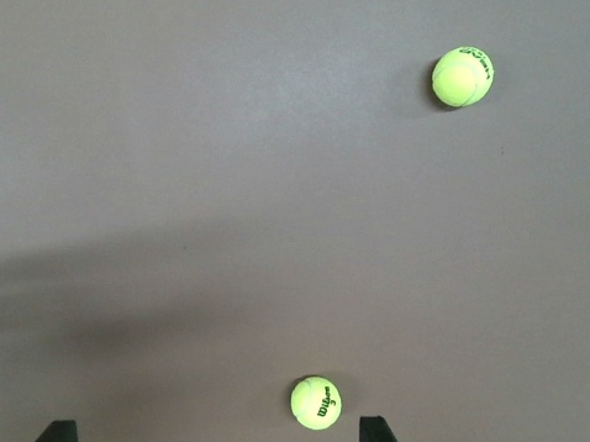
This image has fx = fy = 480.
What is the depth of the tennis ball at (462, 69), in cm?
53.8
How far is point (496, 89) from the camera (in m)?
0.60
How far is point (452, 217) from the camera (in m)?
0.63
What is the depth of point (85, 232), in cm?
63.7
